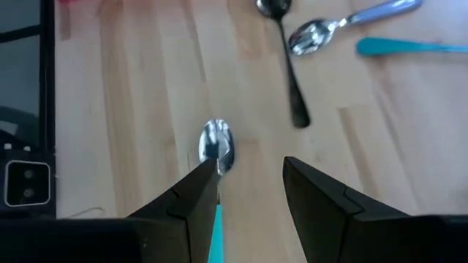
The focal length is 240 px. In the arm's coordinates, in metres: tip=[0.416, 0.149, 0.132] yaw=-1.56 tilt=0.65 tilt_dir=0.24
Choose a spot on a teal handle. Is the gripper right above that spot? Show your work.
Teal handle: at (216, 248)
Going straight down, the gripper lands at: (265, 184)
Gap right in the image ≈ -0.046 m
Gap up in the image ≈ -0.059 m
Image right, in the arm's axes = (cos(yaw), sin(yaw)) = (cos(-1.56), sin(-1.56)) = (0.011, -1.000)
Image up, in the arm's axes = (-sin(yaw), cos(yaw)) = (1.000, 0.011)
Move = gap right × image right + gap up × image up = -0.046 × (0.011, -1.000) + (-0.059) × (1.000, 0.011) = (-0.060, 0.045) m
Goal = tip + move = (0.416, 0.149) + (-0.060, 0.045) = (0.356, 0.194) m
Length of the move = √((-0.060)² + 0.045²) = 0.075 m
Lined up (within 0.02 m)? 0.075 ≥ 0.02, so no
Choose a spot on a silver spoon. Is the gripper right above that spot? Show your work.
Silver spoon: at (311, 36)
Going straight down, the gripper lands at: (265, 184)
Gap right in the image ≈ 0.056 m
Gap up in the image ≈ 0.158 m
Image right, in the arm's axes = (cos(yaw), sin(yaw)) = (cos(-1.56), sin(-1.56)) = (0.011, -1.000)
Image up, in the arm's axes = (-sin(yaw), cos(yaw)) = (1.000, 0.011)
Move = gap right × image right + gap up × image up = 0.056 × (0.011, -1.000) + 0.158 × (1.000, 0.011) = (0.159, -0.054) m
Goal = tip + move = (0.416, 0.149) + (0.159, -0.054) = (0.575, 0.095) m
Length of the move = √(0.159² + (-0.054)²) = 0.168 m
Lined up (within 0.02 m)? 0.168 ≥ 0.02, so no
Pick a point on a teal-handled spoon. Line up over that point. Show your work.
Teal-handled spoon: at (371, 46)
Going straight down, the gripper lands at: (265, 184)
Gap right in the image ≈ 0.120 m
Gap up in the image ≈ 0.147 m
Image right, in the arm's axes = (cos(yaw), sin(yaw)) = (cos(-1.56), sin(-1.56)) = (0.011, -1.000)
Image up, in the arm's axes = (-sin(yaw), cos(yaw)) = (1.000, 0.011)
Move = gap right × image right + gap up × image up = 0.120 × (0.011, -1.000) + 0.147 × (1.000, 0.011) = (0.148, -0.118) m
Goal = tip + move = (0.416, 0.149) + (0.148, -0.118) = (0.564, 0.031) m
Length of the move = √(0.148² + (-0.118)²) = 0.189 m
Lined up already (within 0.02 m)? 0.189 ≥ 0.02, so no
